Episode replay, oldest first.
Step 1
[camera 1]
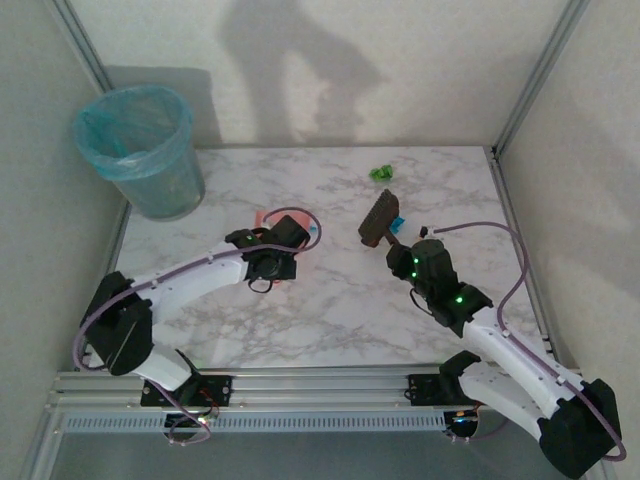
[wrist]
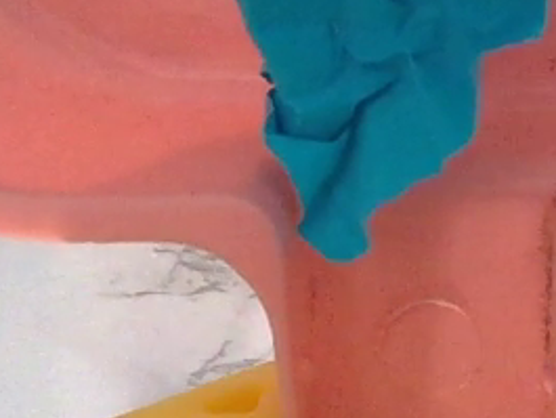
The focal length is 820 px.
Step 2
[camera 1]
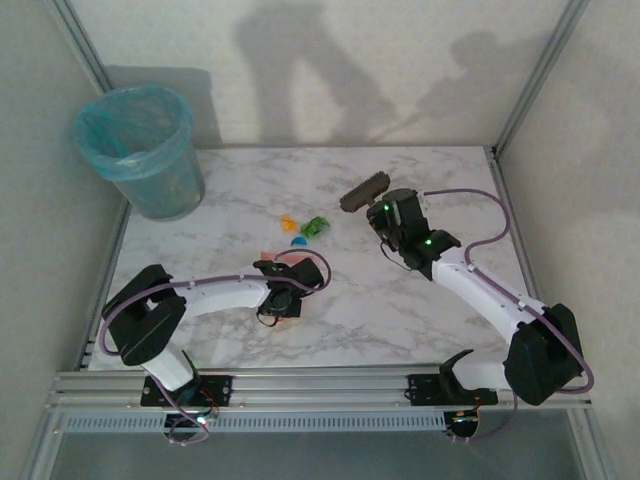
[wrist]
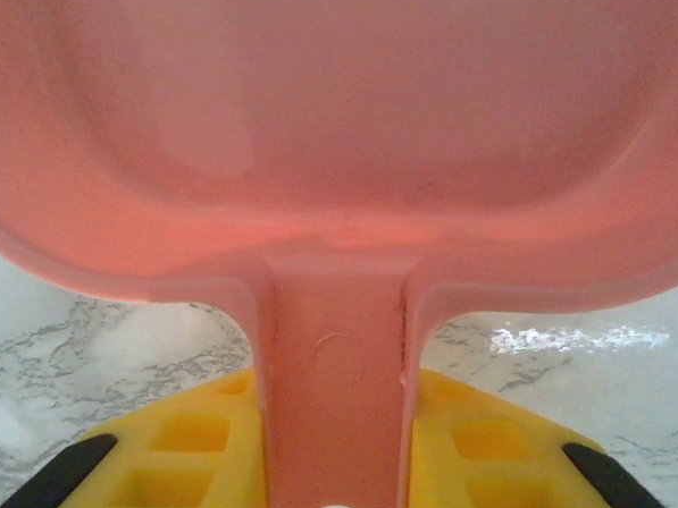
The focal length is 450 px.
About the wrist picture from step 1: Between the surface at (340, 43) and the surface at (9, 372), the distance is 16 centimeters.
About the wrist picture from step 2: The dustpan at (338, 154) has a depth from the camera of 9 centimeters.
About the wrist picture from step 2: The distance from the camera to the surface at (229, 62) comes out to 9 centimeters.
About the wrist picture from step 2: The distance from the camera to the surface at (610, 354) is 10 centimeters.
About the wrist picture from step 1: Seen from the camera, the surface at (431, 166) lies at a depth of 7 centimeters.
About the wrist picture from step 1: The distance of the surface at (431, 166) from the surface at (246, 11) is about 2 centimeters.
